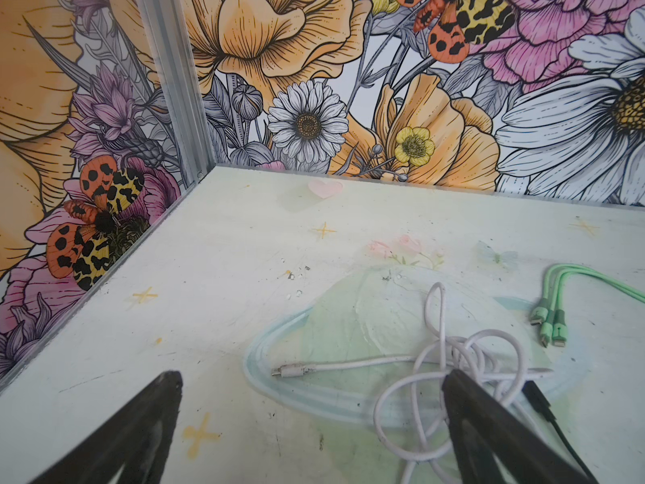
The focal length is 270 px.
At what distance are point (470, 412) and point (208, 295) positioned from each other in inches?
9.07

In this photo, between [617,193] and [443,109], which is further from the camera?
[617,193]

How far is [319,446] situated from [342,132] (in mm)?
379

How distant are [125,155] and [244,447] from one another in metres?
0.343

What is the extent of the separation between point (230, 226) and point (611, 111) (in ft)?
1.651

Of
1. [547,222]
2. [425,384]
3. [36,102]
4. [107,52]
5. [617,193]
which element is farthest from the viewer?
[617,193]

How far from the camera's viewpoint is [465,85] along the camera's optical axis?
0.363m

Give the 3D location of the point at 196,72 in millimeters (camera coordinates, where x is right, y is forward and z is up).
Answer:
(-194, 403, 244)

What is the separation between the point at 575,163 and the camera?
0.401 meters

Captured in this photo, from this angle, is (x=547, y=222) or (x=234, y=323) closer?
(x=234, y=323)

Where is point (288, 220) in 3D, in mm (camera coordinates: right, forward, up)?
(-45, 345, 27)

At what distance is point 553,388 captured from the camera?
21.0 cm

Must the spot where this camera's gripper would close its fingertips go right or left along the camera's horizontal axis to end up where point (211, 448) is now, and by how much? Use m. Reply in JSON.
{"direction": "left", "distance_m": 0.066}

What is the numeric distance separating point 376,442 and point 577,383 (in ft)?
0.526

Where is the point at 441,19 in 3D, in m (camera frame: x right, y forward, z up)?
(0.143, 0.326, 0.252)

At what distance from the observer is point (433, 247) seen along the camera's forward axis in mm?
317

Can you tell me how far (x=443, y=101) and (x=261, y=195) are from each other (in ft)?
0.926

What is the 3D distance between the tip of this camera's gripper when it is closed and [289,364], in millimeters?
127

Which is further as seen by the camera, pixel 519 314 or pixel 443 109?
pixel 443 109

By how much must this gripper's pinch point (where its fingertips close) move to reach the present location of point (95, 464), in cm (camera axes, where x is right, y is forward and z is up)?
(-4.6, -3.5, 0.1)

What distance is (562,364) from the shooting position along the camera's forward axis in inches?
8.78

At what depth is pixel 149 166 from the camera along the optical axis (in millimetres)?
379

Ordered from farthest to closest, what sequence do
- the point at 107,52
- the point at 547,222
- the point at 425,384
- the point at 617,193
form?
the point at 617,193 → the point at 547,222 → the point at 107,52 → the point at 425,384

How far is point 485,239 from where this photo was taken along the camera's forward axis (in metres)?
0.329

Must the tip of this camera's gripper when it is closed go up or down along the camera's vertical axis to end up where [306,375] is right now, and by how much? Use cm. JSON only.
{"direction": "down", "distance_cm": 4.6}

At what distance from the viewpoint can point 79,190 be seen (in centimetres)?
28.2

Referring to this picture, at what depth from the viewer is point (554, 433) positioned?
0.619 ft
